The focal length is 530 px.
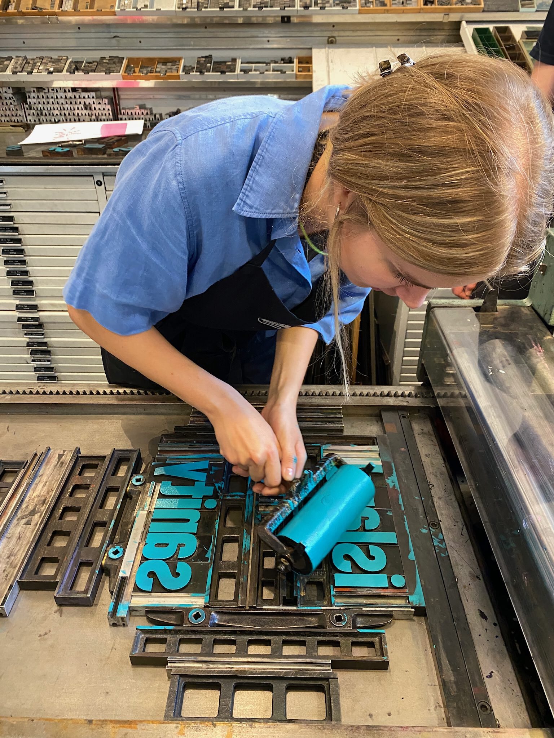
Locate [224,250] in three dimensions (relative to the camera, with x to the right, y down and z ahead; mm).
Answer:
(-100, -224, 996)

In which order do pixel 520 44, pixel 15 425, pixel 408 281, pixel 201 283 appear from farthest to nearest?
pixel 520 44
pixel 15 425
pixel 201 283
pixel 408 281

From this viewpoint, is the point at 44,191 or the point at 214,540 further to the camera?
the point at 44,191

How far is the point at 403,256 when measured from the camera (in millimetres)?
774

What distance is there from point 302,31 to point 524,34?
106 centimetres

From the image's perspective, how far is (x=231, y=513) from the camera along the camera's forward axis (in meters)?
1.14

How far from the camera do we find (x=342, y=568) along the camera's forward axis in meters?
1.01

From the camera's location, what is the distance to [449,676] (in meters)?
0.85

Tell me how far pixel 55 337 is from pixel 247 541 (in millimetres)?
2249

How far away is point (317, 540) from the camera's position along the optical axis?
962mm

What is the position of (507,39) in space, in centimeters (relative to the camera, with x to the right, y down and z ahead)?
(109, -155, 248)

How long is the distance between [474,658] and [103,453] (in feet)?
2.92

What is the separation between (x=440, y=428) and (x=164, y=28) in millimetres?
2504

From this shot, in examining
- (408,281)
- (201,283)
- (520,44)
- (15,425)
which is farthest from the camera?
(520,44)

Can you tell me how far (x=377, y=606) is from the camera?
0.95 meters

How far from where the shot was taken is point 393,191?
2.39 feet

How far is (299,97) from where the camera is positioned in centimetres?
278

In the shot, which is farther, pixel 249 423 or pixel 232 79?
pixel 232 79

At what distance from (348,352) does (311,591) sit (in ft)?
2.70

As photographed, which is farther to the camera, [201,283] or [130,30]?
[130,30]

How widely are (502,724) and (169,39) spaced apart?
3.07 m

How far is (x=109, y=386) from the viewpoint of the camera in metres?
1.48

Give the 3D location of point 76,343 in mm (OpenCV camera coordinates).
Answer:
(-1104, -142, 2908)
